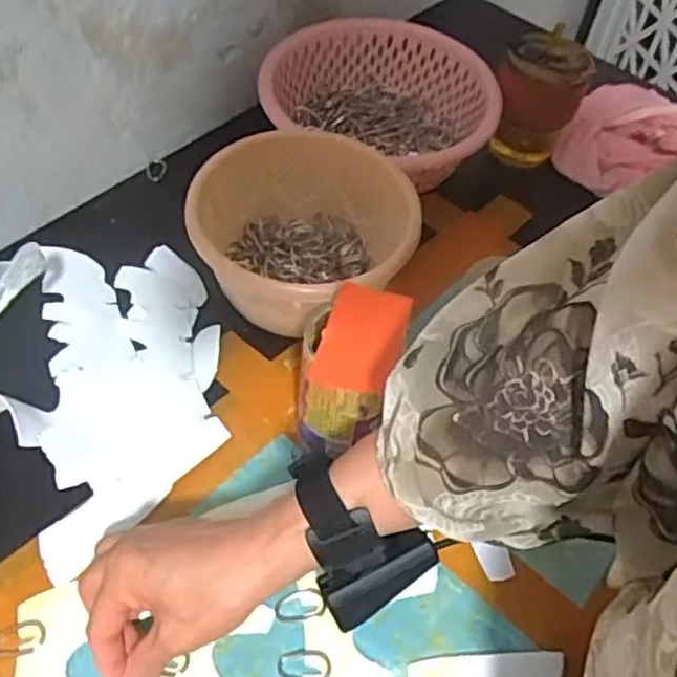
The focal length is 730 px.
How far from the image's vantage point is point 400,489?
0.354 meters

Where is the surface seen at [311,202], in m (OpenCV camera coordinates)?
(-0.024, -0.121, 0.647)

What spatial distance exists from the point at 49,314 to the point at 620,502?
44.7 centimetres

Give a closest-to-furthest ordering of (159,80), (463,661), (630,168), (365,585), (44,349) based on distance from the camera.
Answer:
(365,585) → (463,661) → (44,349) → (159,80) → (630,168)

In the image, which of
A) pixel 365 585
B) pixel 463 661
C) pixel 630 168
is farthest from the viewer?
pixel 630 168

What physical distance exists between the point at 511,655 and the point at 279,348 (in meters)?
0.283

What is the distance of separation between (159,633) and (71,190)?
419 millimetres

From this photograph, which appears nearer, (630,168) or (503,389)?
(503,389)

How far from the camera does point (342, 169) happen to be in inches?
24.63

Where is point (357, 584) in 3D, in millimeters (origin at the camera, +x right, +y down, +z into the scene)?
(11, 138, 409)

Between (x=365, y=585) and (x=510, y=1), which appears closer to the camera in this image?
(x=365, y=585)

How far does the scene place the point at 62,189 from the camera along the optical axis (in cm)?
64.9

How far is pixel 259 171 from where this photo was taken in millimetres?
603

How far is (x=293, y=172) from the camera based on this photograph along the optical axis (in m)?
0.618

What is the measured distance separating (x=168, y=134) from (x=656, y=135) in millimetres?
498

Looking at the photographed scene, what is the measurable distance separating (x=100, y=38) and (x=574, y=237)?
429 millimetres

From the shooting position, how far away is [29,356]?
22.16 inches

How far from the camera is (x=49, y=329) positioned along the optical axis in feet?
1.910

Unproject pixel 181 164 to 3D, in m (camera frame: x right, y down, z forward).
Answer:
(-0.155, -0.172, 0.719)

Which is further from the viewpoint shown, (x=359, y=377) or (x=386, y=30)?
(x=386, y=30)

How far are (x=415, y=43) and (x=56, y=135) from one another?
36.9cm

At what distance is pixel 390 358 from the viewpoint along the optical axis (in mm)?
458

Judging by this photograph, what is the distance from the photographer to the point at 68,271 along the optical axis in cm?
61.3
